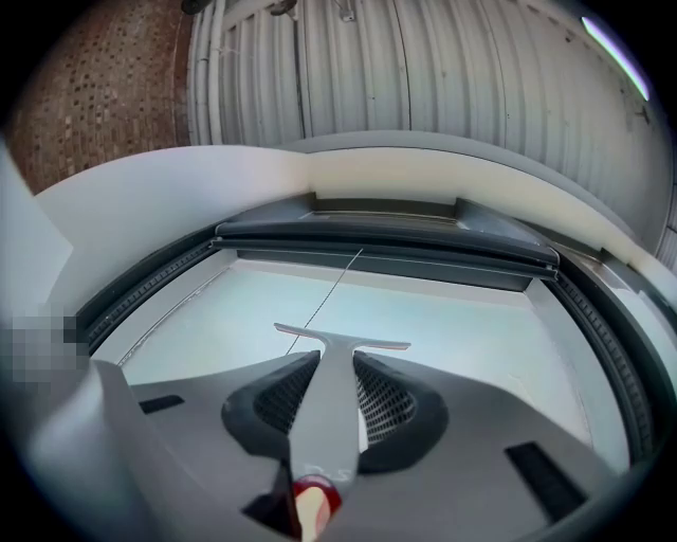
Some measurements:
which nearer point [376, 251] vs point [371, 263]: point [376, 251]
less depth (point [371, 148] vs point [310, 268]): point [310, 268]
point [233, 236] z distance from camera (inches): 14.5
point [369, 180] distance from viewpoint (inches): 34.5
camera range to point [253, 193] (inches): 22.4
